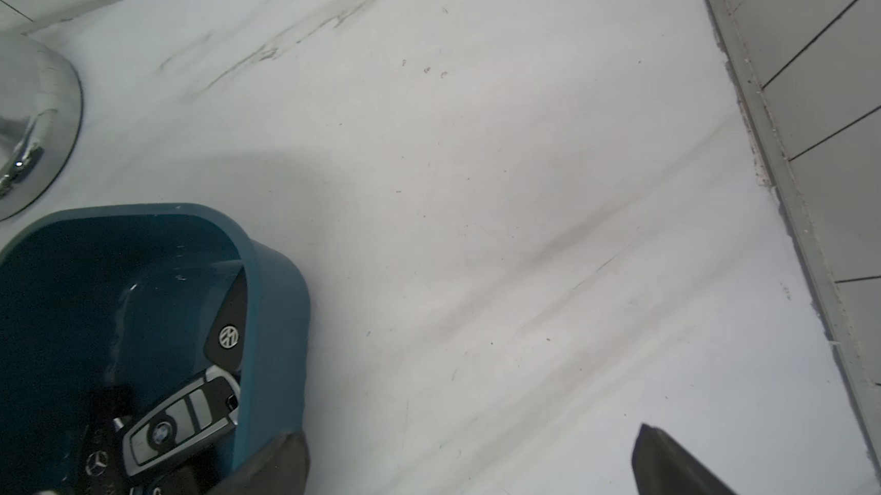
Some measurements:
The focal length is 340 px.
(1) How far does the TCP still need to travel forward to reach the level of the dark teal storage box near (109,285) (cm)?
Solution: 13.2 centimetres
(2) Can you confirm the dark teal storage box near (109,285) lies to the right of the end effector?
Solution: No
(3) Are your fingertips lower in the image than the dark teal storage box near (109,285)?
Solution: Yes
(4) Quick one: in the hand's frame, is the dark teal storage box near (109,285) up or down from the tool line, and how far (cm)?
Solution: Down by 3.2 centimetres
